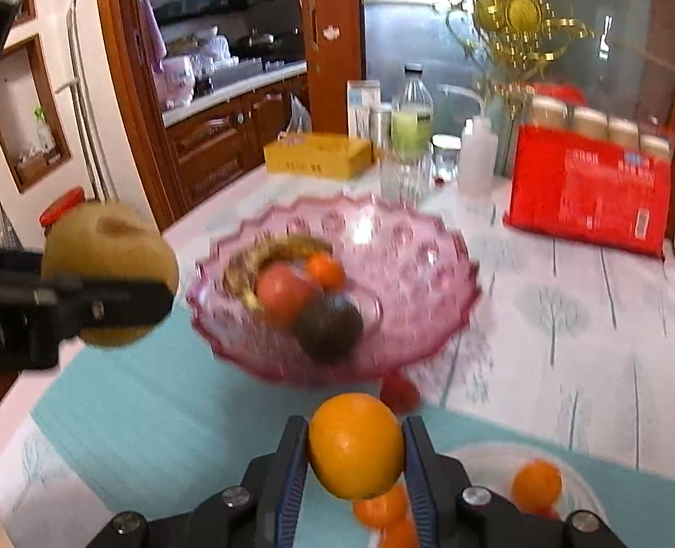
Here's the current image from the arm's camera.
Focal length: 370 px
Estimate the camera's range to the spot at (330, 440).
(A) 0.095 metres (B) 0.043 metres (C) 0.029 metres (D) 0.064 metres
A
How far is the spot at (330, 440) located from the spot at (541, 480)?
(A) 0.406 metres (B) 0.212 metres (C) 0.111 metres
B
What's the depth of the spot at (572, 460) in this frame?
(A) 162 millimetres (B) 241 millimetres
B
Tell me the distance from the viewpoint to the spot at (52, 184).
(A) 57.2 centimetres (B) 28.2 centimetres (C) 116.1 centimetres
C
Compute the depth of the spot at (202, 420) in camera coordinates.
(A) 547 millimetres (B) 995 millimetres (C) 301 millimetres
C
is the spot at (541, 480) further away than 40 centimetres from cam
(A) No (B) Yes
A
